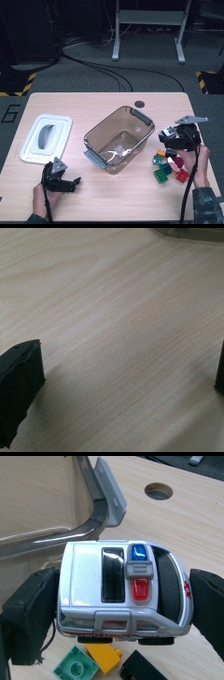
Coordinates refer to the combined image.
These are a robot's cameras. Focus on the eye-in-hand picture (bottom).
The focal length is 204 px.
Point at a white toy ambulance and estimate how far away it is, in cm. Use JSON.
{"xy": [123, 591], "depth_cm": 7.6}
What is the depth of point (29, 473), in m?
0.396
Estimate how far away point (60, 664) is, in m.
0.187
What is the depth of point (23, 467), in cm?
40.7
